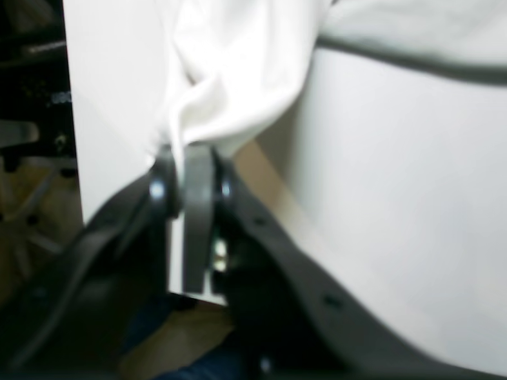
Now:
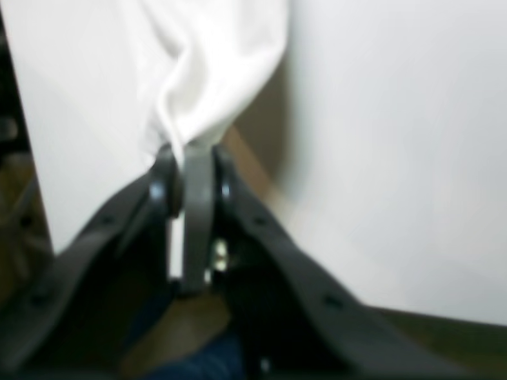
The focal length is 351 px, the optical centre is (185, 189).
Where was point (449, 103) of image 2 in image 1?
[471, 183]
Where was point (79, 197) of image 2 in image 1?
hidden
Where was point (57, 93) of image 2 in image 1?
[115, 123]
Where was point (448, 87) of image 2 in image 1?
[471, 170]
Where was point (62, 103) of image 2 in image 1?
[120, 133]
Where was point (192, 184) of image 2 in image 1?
moved
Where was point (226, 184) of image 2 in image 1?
on the gripper
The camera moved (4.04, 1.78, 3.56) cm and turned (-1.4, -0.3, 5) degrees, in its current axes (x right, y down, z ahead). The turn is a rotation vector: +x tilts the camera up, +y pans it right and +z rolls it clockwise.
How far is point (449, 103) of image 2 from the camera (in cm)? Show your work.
Match in image 1: (471, 183)
Lens distortion: small
With the camera's turn undone = (471, 183) rotated by (1.4, 0.3, -5) degrees = (473, 149)
Parallax in y = 149 - 103 = 46 px
Pixels from centre = 149 - 189 = -40 px
Depth = (focal length * move down - pixels from centre * move ahead) / parallax = (351 * 1.78 - (-40) * 3.56) / 46 = (624.78 - (-142.4)) / 46 = 767.18 / 46 = 16.7 cm
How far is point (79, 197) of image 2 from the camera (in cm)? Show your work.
Match in image 1: hidden, so can't triangulate
Depth ≈ 32.8 cm
